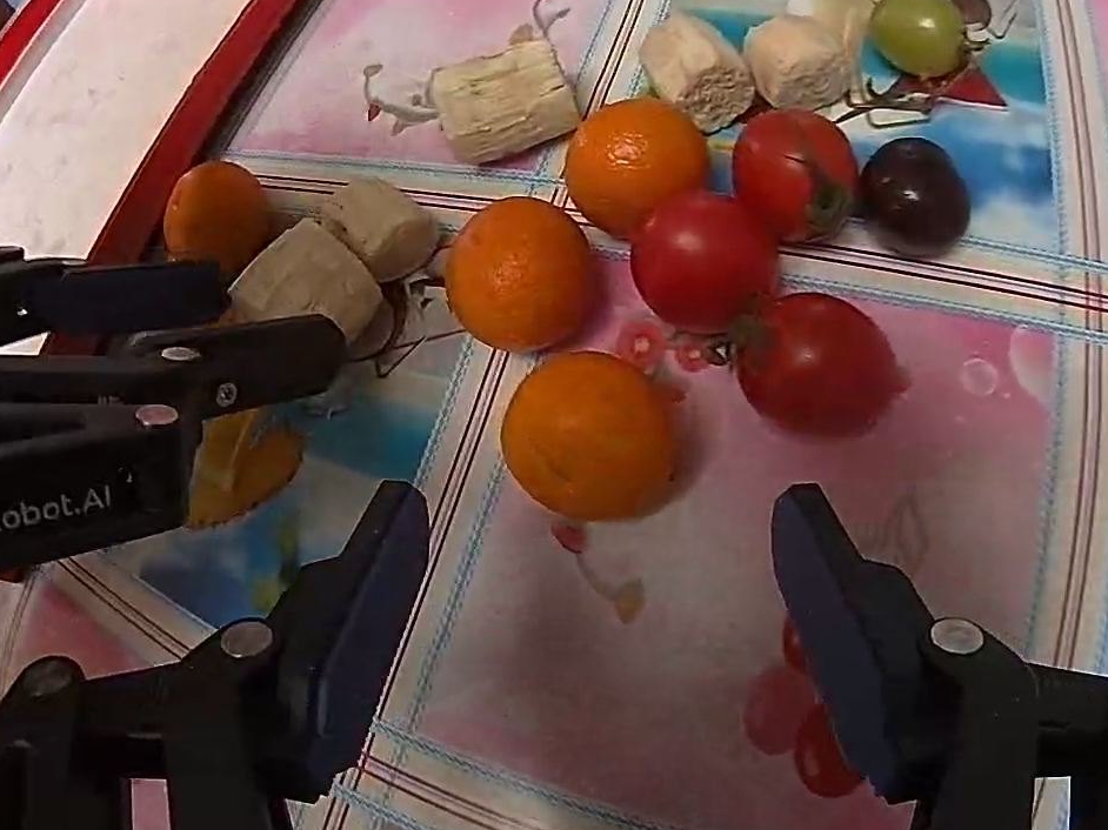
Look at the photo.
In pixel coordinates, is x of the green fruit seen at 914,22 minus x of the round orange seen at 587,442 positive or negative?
positive

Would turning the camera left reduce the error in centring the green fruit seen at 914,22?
no

